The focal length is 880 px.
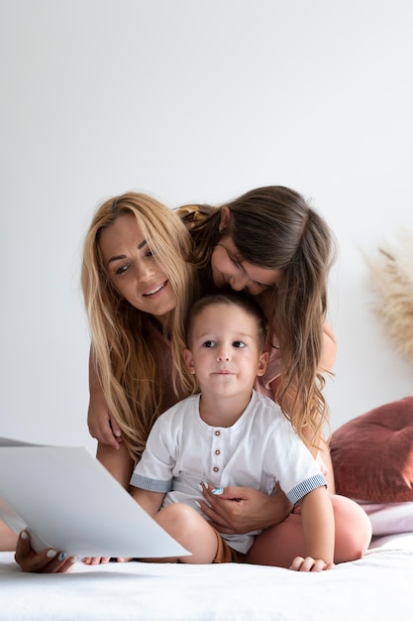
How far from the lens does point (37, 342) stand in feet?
9.98

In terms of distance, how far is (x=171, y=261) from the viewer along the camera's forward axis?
6.06 ft

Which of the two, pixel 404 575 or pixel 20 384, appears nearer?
pixel 404 575

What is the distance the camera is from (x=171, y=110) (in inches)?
123

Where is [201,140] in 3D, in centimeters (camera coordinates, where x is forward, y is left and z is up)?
(312, 2, 60)

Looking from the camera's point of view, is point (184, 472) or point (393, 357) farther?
point (393, 357)

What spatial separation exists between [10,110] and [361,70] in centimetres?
125

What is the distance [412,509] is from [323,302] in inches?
19.9

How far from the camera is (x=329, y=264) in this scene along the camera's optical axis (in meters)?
1.84

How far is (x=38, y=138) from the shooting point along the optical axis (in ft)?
10.1

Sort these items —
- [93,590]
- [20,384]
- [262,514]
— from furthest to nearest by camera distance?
[20,384], [262,514], [93,590]

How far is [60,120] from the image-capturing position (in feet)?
10.1

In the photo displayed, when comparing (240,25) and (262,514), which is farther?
(240,25)

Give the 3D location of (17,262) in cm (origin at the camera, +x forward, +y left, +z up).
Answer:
(304, 65, 17)

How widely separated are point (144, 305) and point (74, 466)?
0.79 metres

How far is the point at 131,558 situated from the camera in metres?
1.60

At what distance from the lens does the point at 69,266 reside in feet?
9.96

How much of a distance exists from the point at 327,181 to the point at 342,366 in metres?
0.66

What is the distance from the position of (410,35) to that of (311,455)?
6.69 feet

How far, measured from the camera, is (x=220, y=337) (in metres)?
1.69

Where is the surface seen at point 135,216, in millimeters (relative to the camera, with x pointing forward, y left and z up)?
(1871, 151, 198)

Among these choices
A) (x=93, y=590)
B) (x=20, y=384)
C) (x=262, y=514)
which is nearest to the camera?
(x=93, y=590)

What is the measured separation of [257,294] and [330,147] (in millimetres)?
1480
